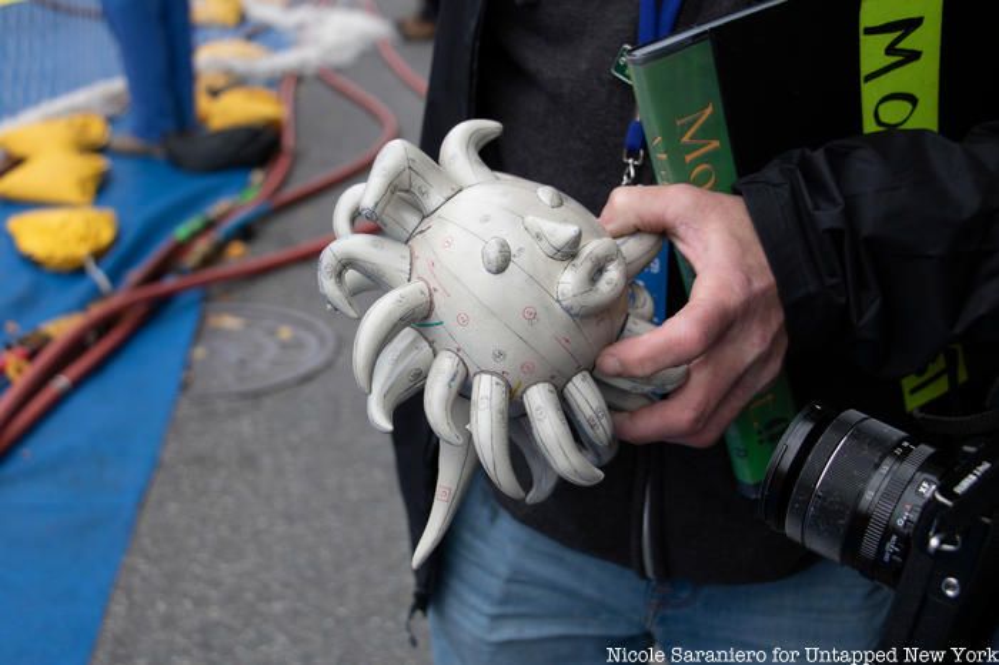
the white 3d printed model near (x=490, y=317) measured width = 0.234 m
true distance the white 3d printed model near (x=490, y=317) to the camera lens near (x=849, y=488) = 0.245 m
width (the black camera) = 0.120 m
